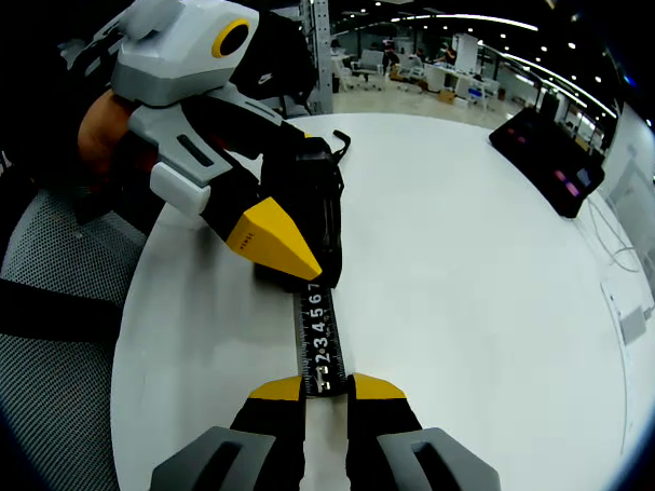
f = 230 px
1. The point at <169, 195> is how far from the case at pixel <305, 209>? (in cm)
7.5
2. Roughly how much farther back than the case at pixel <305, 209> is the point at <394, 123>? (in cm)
24.5
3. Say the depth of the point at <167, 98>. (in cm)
9.5
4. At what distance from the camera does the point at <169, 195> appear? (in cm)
9.5
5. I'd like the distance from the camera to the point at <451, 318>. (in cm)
14.1
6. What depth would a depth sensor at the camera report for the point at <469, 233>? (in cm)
19.0
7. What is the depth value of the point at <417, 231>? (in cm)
19.5
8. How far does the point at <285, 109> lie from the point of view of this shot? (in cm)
94.5
